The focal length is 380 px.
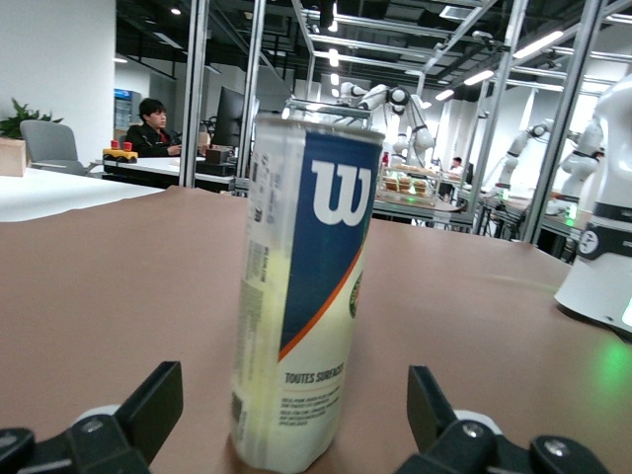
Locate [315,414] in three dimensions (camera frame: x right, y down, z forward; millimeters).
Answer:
(-2, 103, 226)

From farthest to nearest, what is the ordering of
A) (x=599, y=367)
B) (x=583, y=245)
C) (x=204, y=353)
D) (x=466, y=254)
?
(x=466, y=254)
(x=583, y=245)
(x=599, y=367)
(x=204, y=353)

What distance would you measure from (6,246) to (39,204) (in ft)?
1.150

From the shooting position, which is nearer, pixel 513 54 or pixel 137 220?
pixel 137 220

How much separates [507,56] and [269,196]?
194.1 cm

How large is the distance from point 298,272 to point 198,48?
3.980 ft

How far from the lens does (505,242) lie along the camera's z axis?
1.194 meters

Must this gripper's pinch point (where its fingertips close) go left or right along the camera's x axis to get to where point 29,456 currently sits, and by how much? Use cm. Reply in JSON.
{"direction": "left", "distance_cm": 6.3}

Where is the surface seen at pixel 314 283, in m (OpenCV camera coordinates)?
(-0.002, 0.023, 0.206)

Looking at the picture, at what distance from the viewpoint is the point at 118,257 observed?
57.7 centimetres

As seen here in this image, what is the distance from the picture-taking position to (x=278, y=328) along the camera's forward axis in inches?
8.32

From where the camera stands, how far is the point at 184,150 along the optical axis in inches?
49.85

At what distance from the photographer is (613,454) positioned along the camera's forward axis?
0.301m

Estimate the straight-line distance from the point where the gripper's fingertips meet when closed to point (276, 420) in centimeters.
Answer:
7.3

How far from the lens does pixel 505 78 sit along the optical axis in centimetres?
175.2

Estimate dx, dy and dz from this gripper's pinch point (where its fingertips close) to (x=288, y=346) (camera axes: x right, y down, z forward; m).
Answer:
(-0.006, -0.004, 0.048)

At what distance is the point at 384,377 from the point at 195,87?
114.4cm

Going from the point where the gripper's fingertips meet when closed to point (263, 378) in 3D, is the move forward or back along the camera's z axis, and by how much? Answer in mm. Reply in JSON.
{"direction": "forward", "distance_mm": 55}

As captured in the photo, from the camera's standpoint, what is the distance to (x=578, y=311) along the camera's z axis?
598mm

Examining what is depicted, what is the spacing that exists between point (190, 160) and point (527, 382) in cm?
116.8

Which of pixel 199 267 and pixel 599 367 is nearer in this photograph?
pixel 599 367

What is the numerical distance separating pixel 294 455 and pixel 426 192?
6.442 ft

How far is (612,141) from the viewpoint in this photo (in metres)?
0.580

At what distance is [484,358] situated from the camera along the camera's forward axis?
0.425 metres

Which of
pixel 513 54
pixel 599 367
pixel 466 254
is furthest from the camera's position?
pixel 513 54

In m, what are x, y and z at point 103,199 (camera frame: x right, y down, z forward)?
(-0.562, -0.108, 0.989)

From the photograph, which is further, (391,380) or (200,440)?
(391,380)
